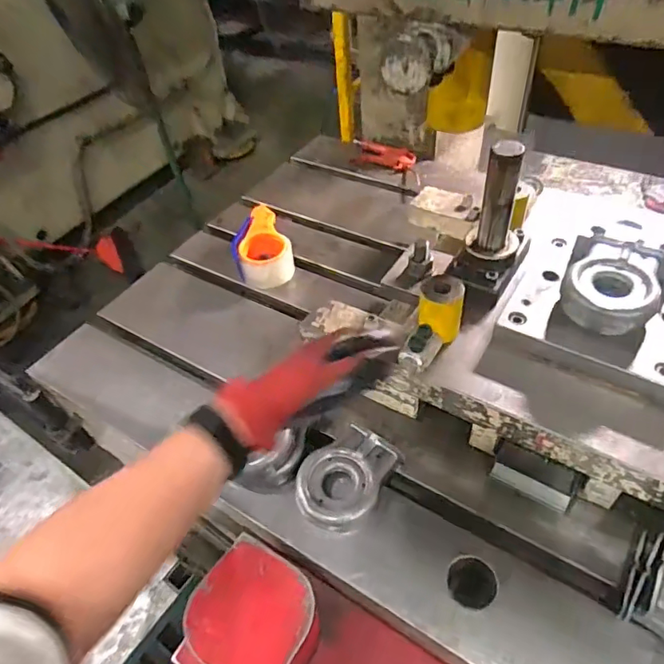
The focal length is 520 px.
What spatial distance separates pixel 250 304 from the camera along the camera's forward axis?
0.864 meters

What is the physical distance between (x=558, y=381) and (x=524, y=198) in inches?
11.20

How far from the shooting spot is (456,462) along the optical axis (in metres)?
0.642

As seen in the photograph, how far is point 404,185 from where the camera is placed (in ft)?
3.518

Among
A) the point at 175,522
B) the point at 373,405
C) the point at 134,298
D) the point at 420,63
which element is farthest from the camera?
the point at 134,298

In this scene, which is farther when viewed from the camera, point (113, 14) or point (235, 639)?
point (113, 14)

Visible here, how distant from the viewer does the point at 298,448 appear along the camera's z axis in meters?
0.641

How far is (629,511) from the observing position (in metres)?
0.576

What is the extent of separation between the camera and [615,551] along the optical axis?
553 millimetres

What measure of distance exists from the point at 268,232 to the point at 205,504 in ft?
1.953

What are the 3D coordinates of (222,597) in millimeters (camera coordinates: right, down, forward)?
(-113, 274, 534)

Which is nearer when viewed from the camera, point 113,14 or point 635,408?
point 635,408

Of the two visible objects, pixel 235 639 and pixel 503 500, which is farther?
pixel 503 500

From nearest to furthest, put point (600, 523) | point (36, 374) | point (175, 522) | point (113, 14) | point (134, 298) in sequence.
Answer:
point (175, 522)
point (600, 523)
point (36, 374)
point (134, 298)
point (113, 14)

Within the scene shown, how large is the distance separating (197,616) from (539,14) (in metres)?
0.576

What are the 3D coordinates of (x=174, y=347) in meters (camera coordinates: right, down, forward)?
(-0.260, 0.026, 0.854)

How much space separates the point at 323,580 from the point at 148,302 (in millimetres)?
531

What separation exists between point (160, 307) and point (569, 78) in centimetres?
67.8

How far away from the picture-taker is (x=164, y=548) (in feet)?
1.226

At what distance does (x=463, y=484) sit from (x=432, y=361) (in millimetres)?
157

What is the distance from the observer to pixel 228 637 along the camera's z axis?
0.522 meters

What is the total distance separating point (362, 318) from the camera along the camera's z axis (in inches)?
27.27

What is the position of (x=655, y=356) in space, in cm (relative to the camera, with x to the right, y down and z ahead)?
(35.5, 2.7, 56.8)
